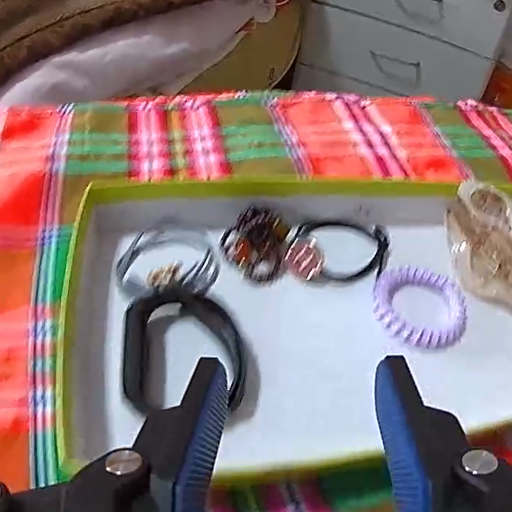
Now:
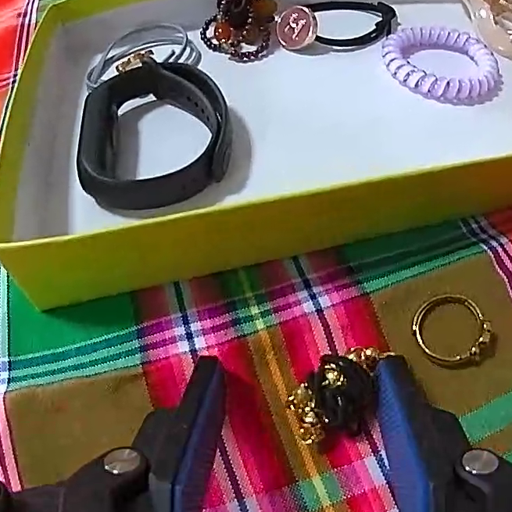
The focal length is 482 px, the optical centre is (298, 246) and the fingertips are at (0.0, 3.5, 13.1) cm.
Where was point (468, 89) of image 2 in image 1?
[437, 339]
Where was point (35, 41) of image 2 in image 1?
[69, 213]
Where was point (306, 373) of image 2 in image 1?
out of view
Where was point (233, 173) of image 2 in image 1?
[245, 401]
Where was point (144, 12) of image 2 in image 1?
[171, 206]
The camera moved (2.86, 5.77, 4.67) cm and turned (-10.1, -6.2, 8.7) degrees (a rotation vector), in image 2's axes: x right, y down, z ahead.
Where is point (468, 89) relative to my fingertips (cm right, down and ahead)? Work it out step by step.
In image 1: (437, 339)
Lens distortion: too large to triangulate
Depth ~ 18.1 cm
Right of the camera ~ 6.9 cm
Down from the camera ~ -6.4 cm
Offset = (right, down, depth) - fingertips = (6.9, -6.4, 18.1) - (0.0, 3.5, 13.1) = (6.9, -9.9, 5.0) cm
Would closing now pinch that exact spot? no
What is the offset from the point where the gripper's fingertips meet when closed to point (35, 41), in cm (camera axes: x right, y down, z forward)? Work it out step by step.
In image 1: (69, 213)
Lens distortion: too large to triangulate
Depth ~ 16.9 cm
Right of the camera ~ -11.2 cm
Down from the camera ~ -8.7 cm
Offset = (right, down, depth) - fingertips = (-11.2, -8.7, 16.9) - (0.0, 3.5, 13.1) = (-11.2, -12.2, 3.8) cm
Would closing now pinch that exact spot? no
